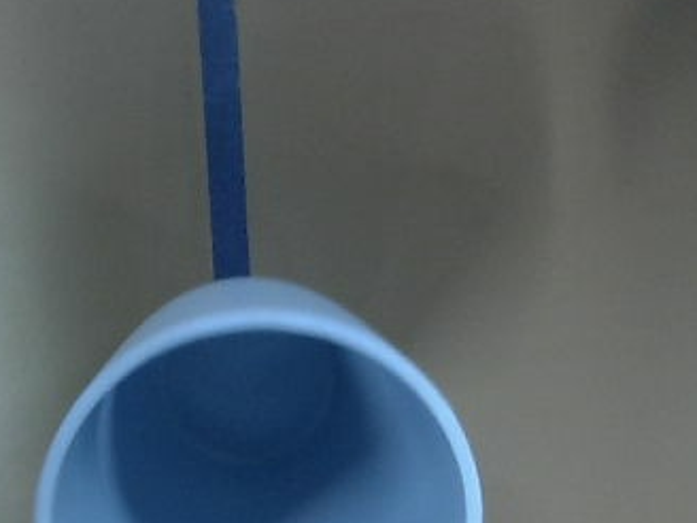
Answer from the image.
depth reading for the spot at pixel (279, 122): 10.7 inches
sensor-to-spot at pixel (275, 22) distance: 10.4 inches
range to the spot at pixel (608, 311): 11.5 inches
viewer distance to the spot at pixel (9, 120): 10.4 inches
